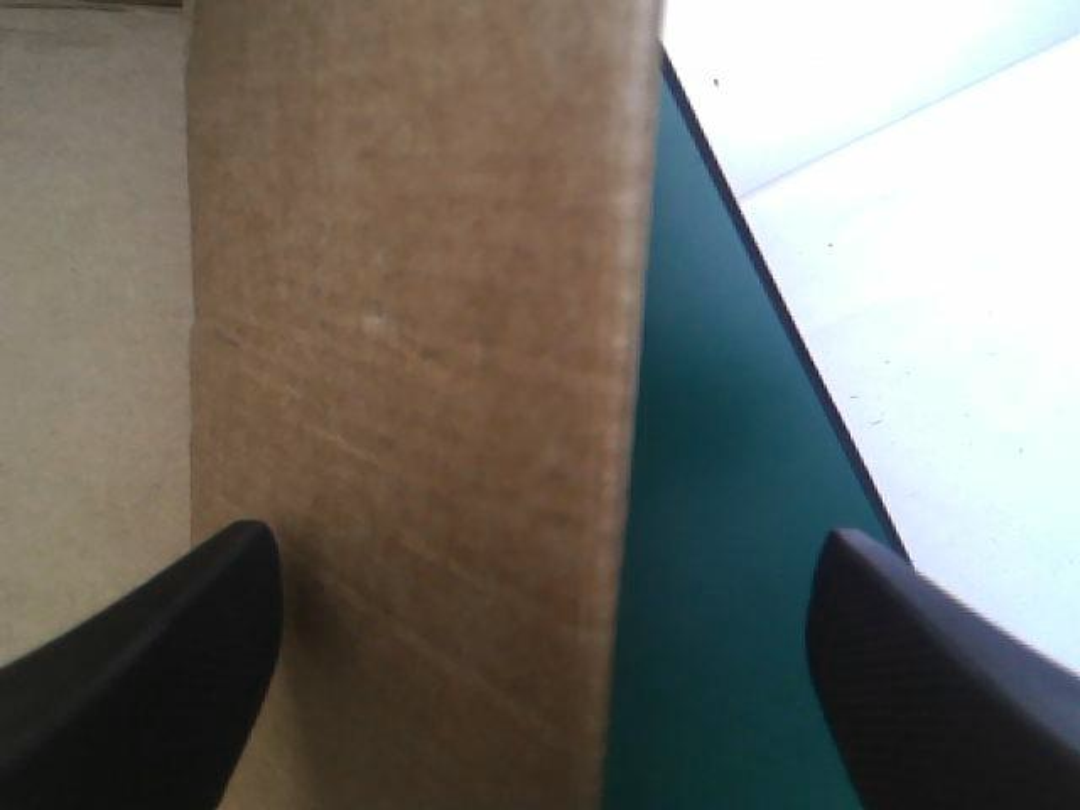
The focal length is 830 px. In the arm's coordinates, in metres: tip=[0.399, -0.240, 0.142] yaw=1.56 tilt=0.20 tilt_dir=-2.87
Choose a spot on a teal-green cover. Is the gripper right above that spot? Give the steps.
Teal-green cover: pixel (745, 476)
Where the gripper would land: (560, 453)
Offset right in the picture ≈ 0.042 m
Offset up in the picture ≈ -0.005 m
Picture right, in the arm's axes = (cos(yaw), sin(yaw)) = (cos(1.56), sin(1.56)) = (0.011, 1.000)
Picture up, in the arm's axes = (-sin(yaw), cos(yaw)) = (-1.000, 0.011)
Move = offset right × picture right + offset up × picture up = 0.042 × (0.011, 1.000) + (-0.005) × (-1.000, 0.011) = (0.005, 0.042) m
Goal = tip + move = (0.399, -0.240) + (0.005, 0.042) = (0.404, -0.198) m
Distance to move = √(0.005² + 0.042²) = 0.042 m
Lined up (within 0.02 m)? 0.042 ≥ 0.02, so no
